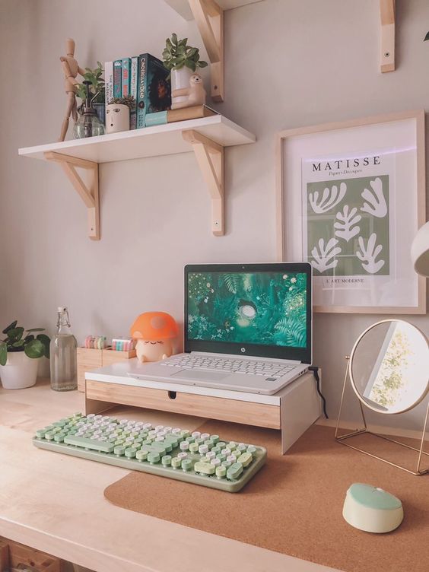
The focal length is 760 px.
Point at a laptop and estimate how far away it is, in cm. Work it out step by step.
Position in the image: (242, 328)
Edges: (132, 376), (310, 288)
Apparent size = sqrt((310 - 132)**2 + (376 - 288)**2) = 199 px
True size ~ 43.8 cm
Depth = focal length * true size / apparent size = 760 * 43.8 / 199 = 167.3 cm
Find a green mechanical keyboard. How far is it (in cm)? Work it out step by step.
Position in the image: (156, 449)
Edges: (37, 431), (258, 468)
Apparent size = sqrt((258 - 37)**2 + (468 - 431)**2) = 224 px
True size ~ 41.0 cm
Depth = focal length * true size / apparent size = 760 * 41.0 / 224 = 139.1 cm
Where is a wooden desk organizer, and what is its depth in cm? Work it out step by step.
Position in the image: (208, 401)
Edges: (85, 388), (318, 413)
Apparent size = sqrt((318 - 85)**2 + (413 - 388)**2) = 234 px
True size ~ 46.8 cm
Depth = focal length * true size / apparent size = 760 * 46.8 / 234 = 152.0 cm
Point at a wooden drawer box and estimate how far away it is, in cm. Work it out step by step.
Position in the image: (186, 404)
Edges: (87, 389), (279, 417)
Apparent size = sqrt((279 - 87)**2 + (417 - 389)**2) = 194 px
True size ~ 38.8 cm
Depth = focal length * true size / apparent size = 760 * 38.8 / 194 = 152.0 cm
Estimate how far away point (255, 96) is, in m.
1.74
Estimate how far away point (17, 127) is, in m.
2.14
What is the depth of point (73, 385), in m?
1.92
